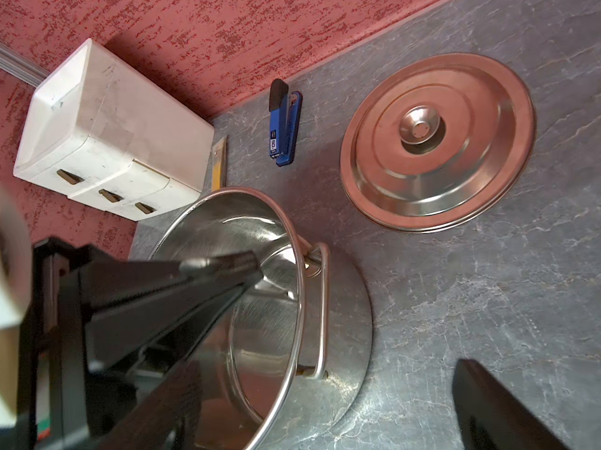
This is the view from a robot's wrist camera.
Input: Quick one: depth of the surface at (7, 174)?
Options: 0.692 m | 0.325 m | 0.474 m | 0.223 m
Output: 0.692 m
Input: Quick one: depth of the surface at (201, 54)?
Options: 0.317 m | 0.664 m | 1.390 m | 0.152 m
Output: 0.664 m
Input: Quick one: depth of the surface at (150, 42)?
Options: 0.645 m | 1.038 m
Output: 0.645 m
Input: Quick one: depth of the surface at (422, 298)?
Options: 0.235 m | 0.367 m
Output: 0.367 m
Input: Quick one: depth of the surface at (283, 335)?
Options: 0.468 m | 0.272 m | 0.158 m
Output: 0.468 m
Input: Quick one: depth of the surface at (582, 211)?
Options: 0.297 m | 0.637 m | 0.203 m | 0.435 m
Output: 0.297 m
